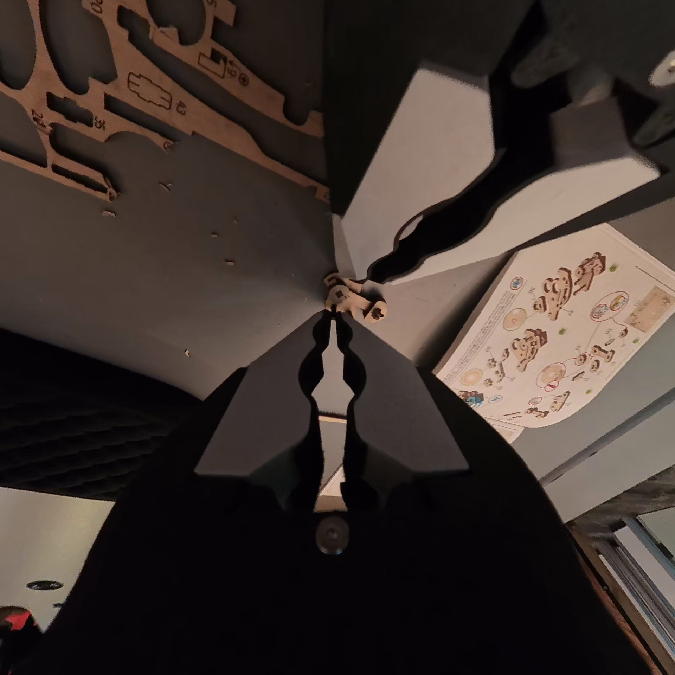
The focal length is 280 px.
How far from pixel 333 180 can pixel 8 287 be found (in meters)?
0.165

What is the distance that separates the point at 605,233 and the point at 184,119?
0.678 ft

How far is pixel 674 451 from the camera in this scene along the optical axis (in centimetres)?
33.5

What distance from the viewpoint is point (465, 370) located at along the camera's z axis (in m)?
0.183

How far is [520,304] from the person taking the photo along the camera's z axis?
6.55 inches

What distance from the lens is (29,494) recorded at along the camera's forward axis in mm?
227

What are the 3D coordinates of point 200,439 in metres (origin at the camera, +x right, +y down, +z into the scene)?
(-0.035, 0.026, 0.072)

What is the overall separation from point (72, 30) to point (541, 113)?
138mm

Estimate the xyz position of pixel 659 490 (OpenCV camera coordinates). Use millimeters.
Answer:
(2897, 1373, 2546)

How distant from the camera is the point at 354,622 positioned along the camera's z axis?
41 mm

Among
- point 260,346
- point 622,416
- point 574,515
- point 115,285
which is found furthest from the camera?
point 574,515

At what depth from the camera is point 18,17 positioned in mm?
85

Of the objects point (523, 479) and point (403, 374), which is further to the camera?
point (403, 374)

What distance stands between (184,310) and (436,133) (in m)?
0.140

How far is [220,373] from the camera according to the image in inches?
7.04

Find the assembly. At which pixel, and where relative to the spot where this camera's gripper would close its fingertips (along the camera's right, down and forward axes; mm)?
(350, 297), offset (9, -8, 0)

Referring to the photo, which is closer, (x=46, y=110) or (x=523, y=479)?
(x=523, y=479)

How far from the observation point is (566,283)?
0.541ft
